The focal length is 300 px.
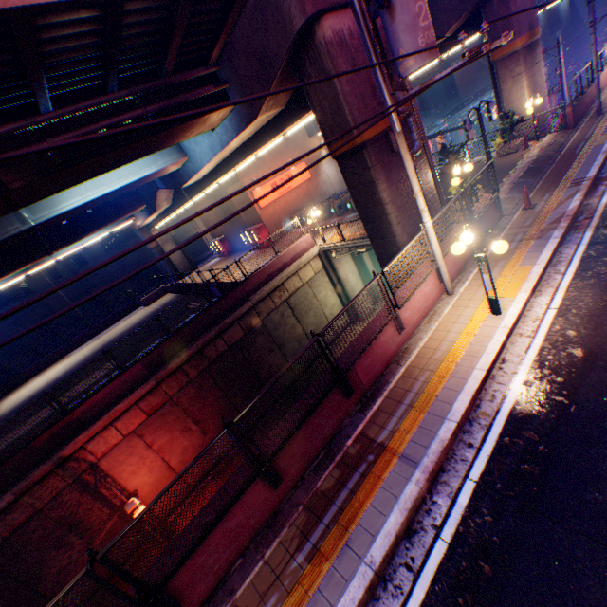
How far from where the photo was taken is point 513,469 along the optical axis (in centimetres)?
477

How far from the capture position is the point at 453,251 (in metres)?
6.77

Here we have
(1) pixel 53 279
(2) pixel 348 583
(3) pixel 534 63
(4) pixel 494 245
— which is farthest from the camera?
(1) pixel 53 279

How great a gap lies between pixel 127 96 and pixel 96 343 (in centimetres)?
2532

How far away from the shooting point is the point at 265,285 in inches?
695

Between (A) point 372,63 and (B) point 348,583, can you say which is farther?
(A) point 372,63

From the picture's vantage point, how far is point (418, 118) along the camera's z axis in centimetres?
994

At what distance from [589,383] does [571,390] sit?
12.0 inches

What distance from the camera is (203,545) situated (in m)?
5.00

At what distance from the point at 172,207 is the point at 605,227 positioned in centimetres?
2565

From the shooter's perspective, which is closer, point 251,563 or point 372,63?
point 251,563

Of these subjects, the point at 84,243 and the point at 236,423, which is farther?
the point at 84,243

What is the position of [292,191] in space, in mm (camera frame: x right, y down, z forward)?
(-1008, -10386, 28047)

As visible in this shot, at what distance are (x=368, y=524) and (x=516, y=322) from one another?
5.50 m

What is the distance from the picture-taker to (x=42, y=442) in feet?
39.4

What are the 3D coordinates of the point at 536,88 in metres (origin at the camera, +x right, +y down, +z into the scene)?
(12.92, -11.92, 16.84)

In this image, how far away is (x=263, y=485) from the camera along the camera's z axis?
222 inches

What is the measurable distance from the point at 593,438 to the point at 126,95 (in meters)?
12.9

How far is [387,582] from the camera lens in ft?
14.2

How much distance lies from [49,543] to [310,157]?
31.0m

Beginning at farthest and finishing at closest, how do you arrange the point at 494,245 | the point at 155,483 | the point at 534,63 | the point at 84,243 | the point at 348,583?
1. the point at 84,243
2. the point at 534,63
3. the point at 155,483
4. the point at 494,245
5. the point at 348,583

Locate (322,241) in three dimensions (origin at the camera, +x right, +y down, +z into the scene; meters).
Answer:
(1.24, -3.96, 19.34)

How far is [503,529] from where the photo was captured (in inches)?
167
